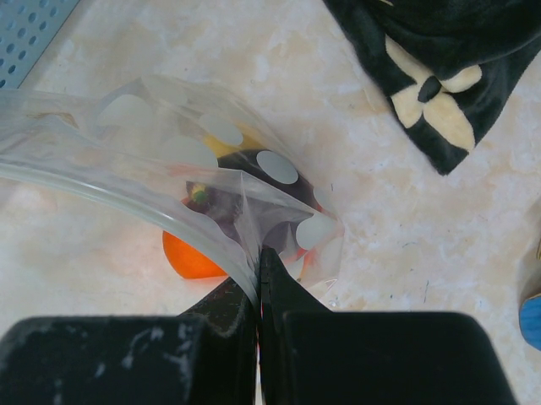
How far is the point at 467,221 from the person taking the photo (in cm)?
34.9

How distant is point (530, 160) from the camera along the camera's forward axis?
0.352 m

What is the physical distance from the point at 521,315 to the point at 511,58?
27.0 cm

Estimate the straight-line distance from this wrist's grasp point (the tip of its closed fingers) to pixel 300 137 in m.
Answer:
0.198

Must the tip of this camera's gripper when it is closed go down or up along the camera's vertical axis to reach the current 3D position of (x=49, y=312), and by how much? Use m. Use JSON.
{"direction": "down", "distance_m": 0.082}

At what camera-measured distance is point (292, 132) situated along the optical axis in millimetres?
323

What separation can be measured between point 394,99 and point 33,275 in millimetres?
377

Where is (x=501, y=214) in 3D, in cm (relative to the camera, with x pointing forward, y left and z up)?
(35.3, -24.9, -1.0)

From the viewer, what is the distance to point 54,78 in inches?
11.69

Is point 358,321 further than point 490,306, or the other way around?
point 490,306

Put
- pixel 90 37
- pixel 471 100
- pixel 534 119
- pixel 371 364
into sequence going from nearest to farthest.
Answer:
pixel 371 364 → pixel 90 37 → pixel 471 100 → pixel 534 119

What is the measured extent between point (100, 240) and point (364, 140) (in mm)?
274

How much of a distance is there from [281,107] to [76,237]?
230 mm

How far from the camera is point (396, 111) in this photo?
31.6cm

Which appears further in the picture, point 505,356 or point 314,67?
point 505,356

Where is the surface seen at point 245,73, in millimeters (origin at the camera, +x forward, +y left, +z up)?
(314, 24, 125)

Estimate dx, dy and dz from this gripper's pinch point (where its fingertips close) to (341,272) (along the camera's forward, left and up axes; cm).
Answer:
(19.0, -7.7, -4.8)

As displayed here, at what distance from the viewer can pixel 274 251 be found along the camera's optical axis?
0.133m

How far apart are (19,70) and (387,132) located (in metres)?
0.341

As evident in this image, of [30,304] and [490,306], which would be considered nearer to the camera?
[30,304]

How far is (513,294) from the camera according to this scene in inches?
14.22

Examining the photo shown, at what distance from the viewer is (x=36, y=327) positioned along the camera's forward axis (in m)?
0.033

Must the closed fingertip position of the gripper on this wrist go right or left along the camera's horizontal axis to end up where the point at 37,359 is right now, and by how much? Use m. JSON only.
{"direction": "left", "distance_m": 0.018}

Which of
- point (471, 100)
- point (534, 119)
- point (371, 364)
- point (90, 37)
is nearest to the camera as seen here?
point (371, 364)

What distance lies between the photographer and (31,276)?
1.007ft

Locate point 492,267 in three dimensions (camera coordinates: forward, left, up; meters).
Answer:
(0.356, -0.241, -0.067)

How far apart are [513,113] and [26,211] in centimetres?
49.4
